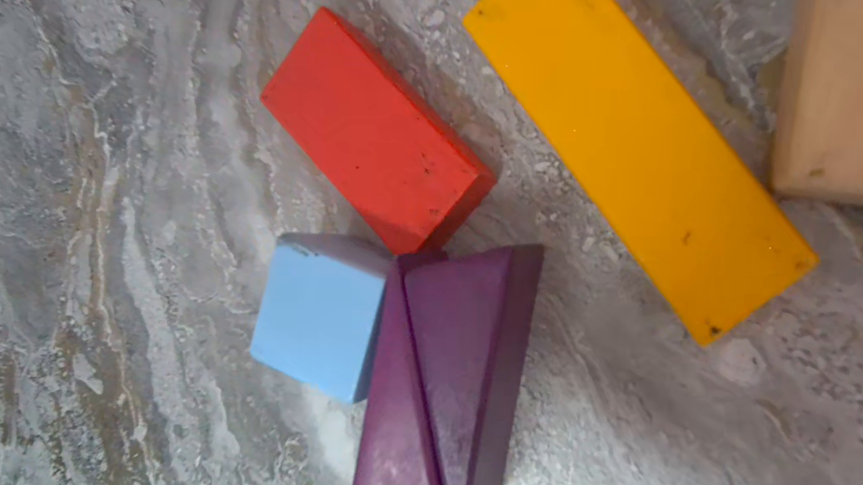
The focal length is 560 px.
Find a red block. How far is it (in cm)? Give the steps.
Location: (407, 173)
Edge pixels: (327, 177), (416, 93)
Size in the image = sqrt((416 - 327)^2 + (177 - 93)^2) = 122 px
Actual size ≈ 3.1 cm
Depth = focal length * actual size / size in the image = 560 * 3.1 / 122 = 14.2 cm
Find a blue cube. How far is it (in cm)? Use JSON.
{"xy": [313, 340], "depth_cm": 13.2}
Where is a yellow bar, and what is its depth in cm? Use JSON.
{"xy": [707, 232], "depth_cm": 11.9}
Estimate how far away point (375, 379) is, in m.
0.127
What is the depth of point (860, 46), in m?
0.098
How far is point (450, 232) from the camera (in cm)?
14.8
